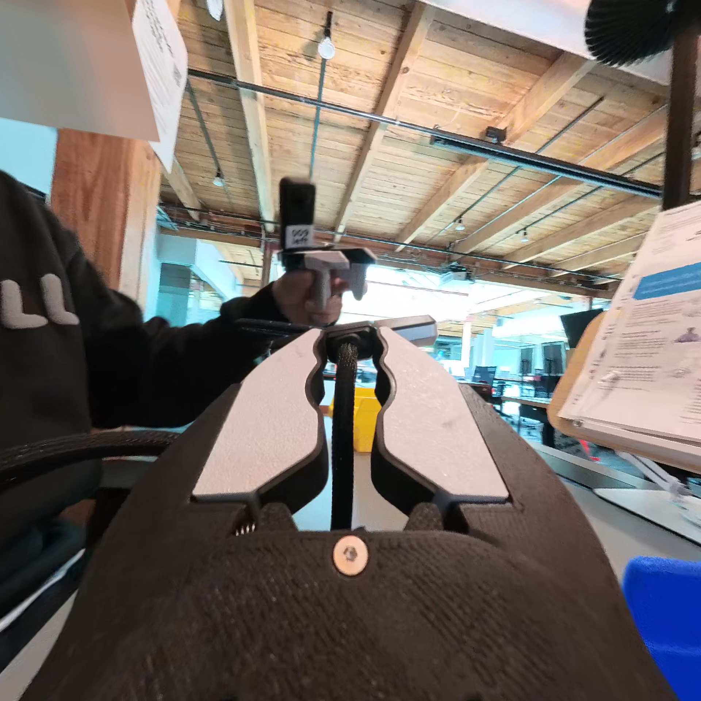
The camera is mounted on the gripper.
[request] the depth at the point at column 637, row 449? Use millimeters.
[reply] 345
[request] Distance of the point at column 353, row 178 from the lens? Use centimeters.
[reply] 396.1
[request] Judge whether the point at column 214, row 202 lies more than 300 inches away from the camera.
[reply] no
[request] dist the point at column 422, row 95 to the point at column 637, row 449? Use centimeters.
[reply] 351.1
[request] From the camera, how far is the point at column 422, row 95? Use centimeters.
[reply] 276.9
